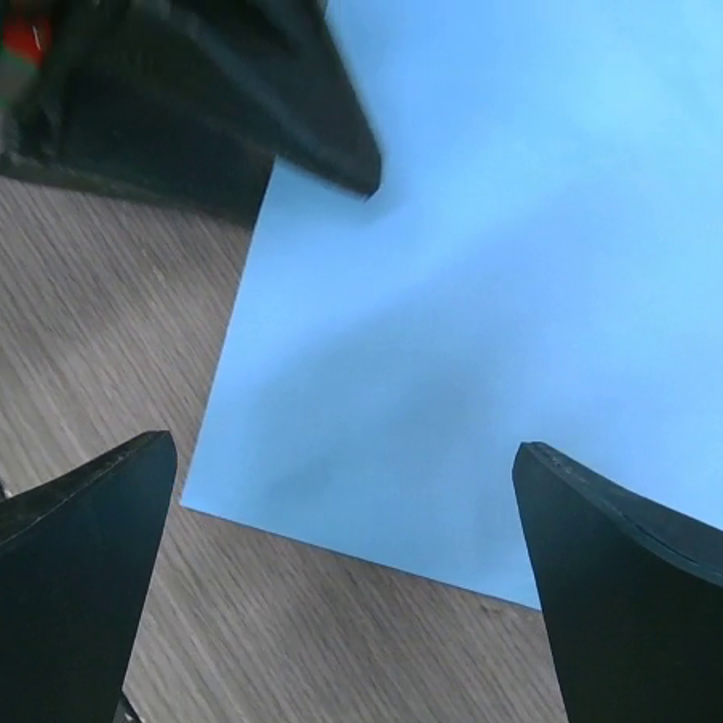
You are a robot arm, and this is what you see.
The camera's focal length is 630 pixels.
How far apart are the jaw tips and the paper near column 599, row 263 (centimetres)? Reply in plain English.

Straight-line range from the fingertips to the paper near column 599, row 263: 11.5 cm.

